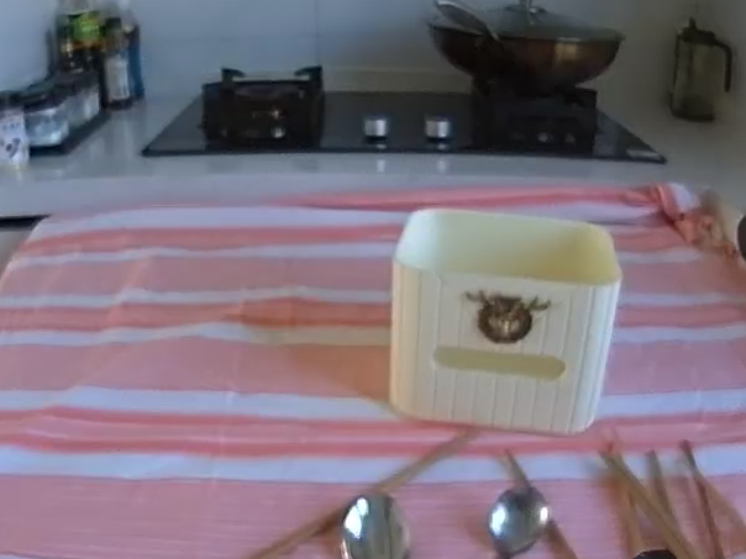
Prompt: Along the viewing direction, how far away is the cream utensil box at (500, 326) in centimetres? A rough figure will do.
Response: 51 cm.

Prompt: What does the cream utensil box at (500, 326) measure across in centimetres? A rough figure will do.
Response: 16 cm.

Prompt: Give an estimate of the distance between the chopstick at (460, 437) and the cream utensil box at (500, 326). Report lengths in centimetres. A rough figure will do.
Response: 9 cm.

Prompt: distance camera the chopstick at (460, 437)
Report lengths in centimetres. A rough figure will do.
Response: 54 cm.

